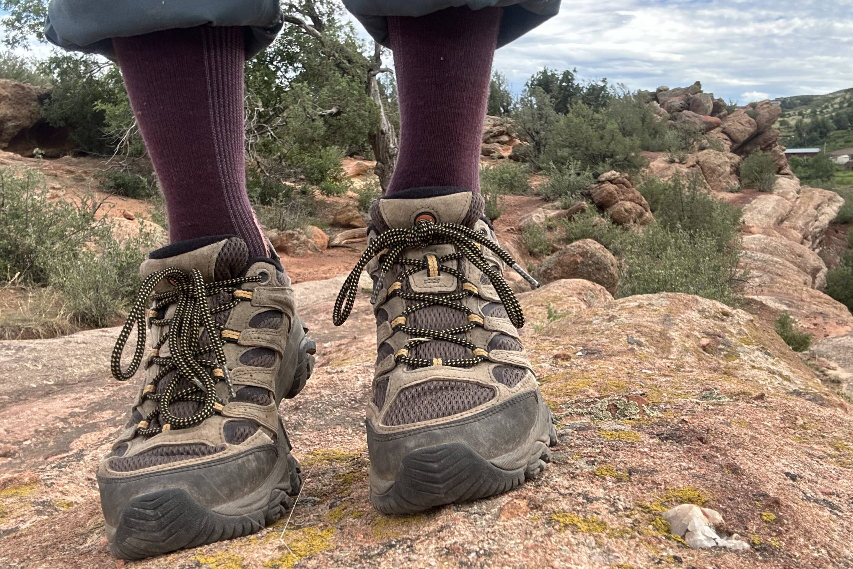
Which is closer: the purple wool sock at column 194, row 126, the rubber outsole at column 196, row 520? The rubber outsole
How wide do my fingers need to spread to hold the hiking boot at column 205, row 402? 0.120 meters
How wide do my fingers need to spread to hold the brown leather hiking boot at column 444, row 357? 0.102 meters
